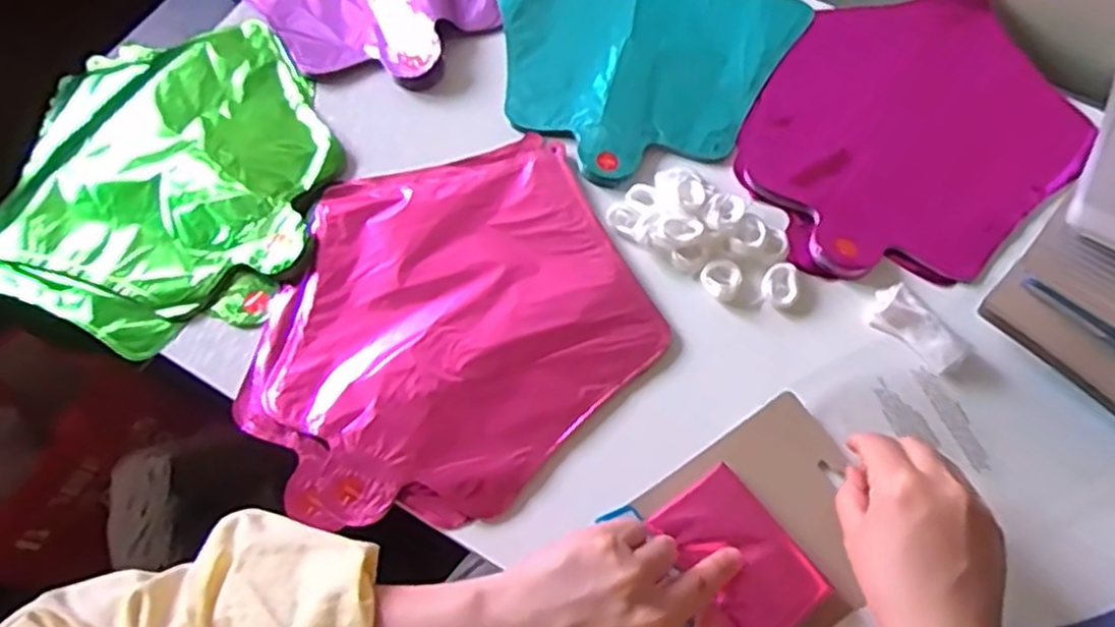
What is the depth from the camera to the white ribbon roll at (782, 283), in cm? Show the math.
Edge pixels: (780, 262), (780, 310)
True size across the line of sight: about 3.1 cm
Size in the image = 310 - 262 = 48 px
Focal length: about 760 px
Depth = focal length * true size / size in the image = 760 * 3.1 / 48 = 49.1 cm
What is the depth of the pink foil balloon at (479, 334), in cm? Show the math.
Edge pixels: (244, 431), (598, 218)
True size across the line of sight: about 26.0 cm
Size in the image = sqrt((598 - 244)^2 + (431 - 218)^2) = 413 px
Depth = focal length * true size / size in the image = 760 * 26.0 / 413 = 47.8 cm
